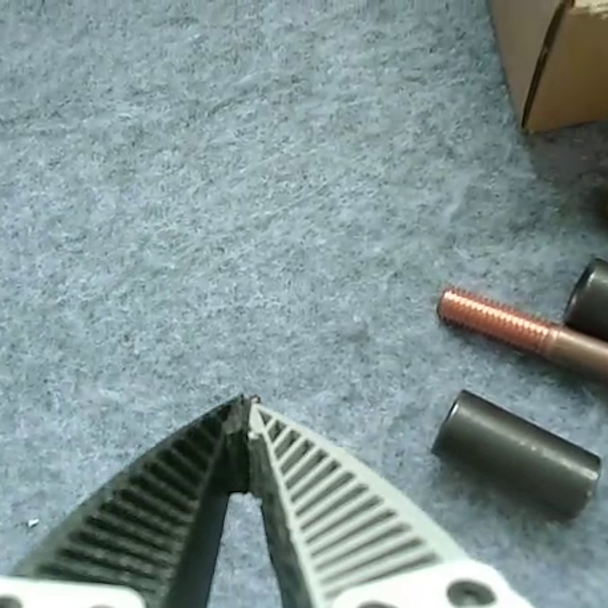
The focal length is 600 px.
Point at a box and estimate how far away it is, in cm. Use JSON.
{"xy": [583, 60], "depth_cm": 13.8}
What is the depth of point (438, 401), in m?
0.159
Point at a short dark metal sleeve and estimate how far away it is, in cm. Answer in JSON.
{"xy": [515, 453], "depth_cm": 13.8}
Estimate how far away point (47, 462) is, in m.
0.180
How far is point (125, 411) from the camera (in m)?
0.178
